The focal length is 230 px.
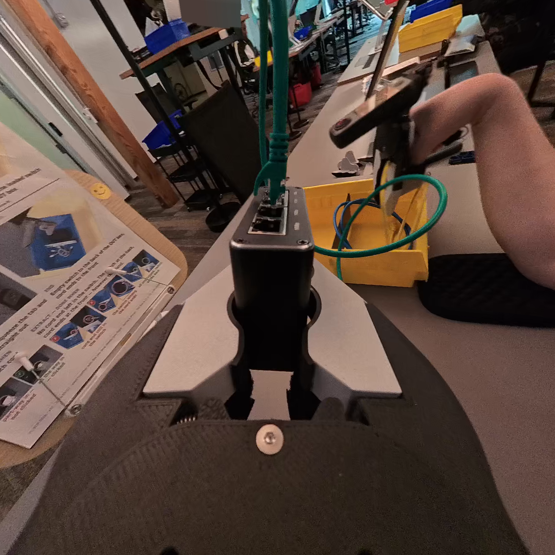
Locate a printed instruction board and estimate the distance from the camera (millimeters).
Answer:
[75, 285], 319 millimeters

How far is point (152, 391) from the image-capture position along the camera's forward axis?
0.06 m

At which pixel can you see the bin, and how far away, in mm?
[375, 270], 396 mm

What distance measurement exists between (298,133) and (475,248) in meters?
3.27

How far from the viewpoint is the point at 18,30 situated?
286.9cm

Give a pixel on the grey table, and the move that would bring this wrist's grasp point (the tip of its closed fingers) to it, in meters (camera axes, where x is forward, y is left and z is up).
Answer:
(497, 399), offset (0.125, -0.263, -0.160)

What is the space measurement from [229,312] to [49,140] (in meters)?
4.53

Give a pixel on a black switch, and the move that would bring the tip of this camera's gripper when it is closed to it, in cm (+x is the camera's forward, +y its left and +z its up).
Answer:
(270, 270), offset (-7.6, 0.2, -1.2)

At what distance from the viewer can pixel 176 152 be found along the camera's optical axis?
207.0cm

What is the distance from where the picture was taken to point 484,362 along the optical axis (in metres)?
0.30

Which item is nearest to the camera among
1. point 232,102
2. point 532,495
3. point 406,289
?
point 532,495

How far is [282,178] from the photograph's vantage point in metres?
0.10

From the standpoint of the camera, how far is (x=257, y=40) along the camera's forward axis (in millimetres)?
3856

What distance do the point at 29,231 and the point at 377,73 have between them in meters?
1.04

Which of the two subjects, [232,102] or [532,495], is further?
[232,102]

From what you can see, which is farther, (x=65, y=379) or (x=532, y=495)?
(x=65, y=379)

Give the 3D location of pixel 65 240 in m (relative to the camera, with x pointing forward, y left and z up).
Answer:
(0.318, 0.290, 0.050)

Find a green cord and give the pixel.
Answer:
(277,120)

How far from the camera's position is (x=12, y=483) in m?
1.21

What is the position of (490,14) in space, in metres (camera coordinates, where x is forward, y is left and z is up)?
(1.295, -1.184, 1.462)

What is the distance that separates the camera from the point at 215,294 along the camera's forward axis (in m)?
0.10

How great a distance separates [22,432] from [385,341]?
407 mm
